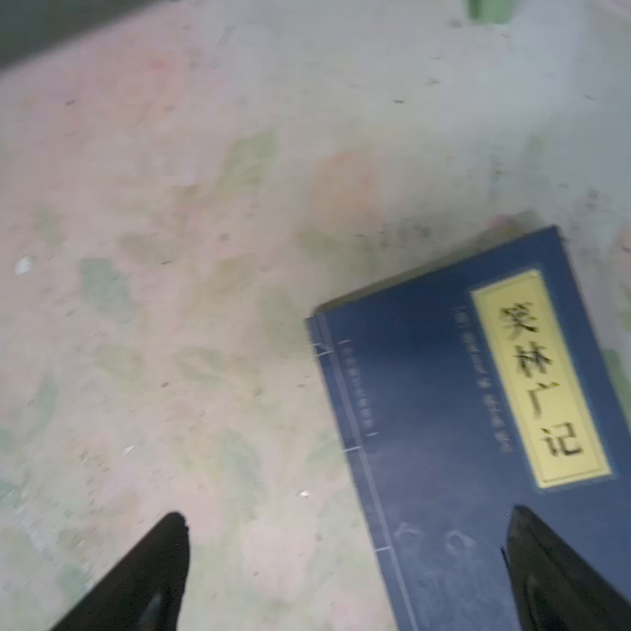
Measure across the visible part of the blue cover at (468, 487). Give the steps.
Physical size ≈ 12.6 cm
Opposite edges: (368, 524), (628, 430)
Size in the image = √((628 − 368)² + (524 − 430)²) = 276 px
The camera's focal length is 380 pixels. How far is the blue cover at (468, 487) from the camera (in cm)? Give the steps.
Distance from the camera = focal length × physical size / size in the image = 380 × 12.6 / 276 = 17.3 cm
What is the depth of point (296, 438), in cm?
21.3
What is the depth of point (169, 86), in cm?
23.8
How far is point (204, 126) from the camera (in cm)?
23.2
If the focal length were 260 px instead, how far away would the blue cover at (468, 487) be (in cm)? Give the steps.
Distance from the camera = focal length × physical size / size in the image = 260 × 12.6 / 276 = 11.9 cm
